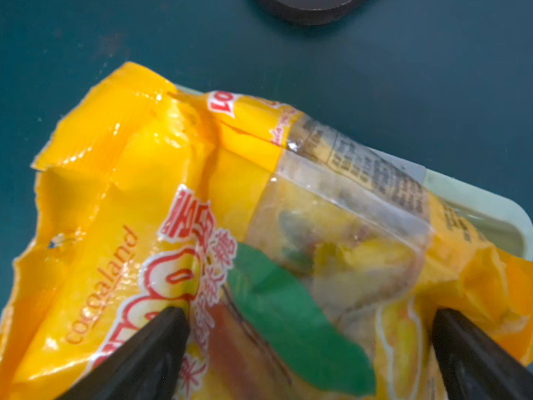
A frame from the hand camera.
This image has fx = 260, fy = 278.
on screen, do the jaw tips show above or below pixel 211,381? Above.
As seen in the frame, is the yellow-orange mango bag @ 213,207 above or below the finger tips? Above.
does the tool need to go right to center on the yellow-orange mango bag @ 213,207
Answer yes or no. No.
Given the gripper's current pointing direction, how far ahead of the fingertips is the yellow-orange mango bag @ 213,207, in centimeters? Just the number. 1.4
